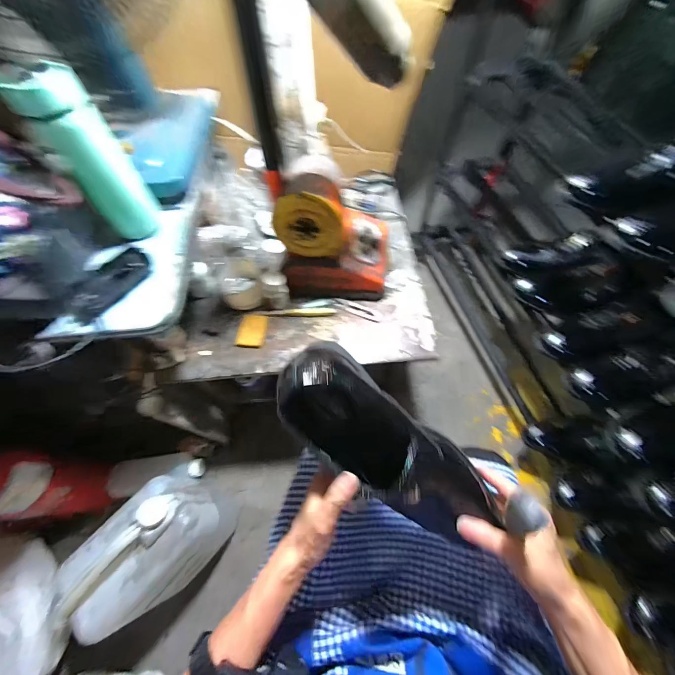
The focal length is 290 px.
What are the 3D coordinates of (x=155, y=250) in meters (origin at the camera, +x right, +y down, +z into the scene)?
(-0.301, -0.144, 0.482)

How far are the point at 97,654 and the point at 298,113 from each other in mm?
1318

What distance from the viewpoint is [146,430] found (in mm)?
752

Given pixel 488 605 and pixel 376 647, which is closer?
pixel 376 647

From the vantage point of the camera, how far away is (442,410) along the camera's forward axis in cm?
92.7

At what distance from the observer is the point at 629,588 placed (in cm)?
63.9

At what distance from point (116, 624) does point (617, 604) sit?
1.03 metres

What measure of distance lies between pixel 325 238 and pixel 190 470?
0.69 meters

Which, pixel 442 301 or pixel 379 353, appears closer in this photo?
pixel 379 353

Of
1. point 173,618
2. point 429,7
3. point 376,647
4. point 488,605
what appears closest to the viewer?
point 376,647

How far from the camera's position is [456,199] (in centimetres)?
96.6

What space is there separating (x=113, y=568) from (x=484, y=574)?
59.2 centimetres

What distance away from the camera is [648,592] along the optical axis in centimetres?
62.1

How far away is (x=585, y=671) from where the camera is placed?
10.23 inches

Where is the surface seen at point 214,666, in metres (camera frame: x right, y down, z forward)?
(-0.104, 0.276, 0.246)

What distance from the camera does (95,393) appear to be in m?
0.65

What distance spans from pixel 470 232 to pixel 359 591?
1079 mm

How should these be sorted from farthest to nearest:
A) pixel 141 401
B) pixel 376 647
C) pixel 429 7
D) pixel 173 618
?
pixel 173 618 → pixel 429 7 → pixel 141 401 → pixel 376 647

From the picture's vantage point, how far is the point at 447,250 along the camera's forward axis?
110.4 cm

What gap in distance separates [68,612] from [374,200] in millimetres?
1000

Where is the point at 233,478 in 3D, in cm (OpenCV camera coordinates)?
(-29.3, 39.8, 82.7)

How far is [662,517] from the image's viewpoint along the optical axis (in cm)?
47.9

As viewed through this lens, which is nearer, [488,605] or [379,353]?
[488,605]
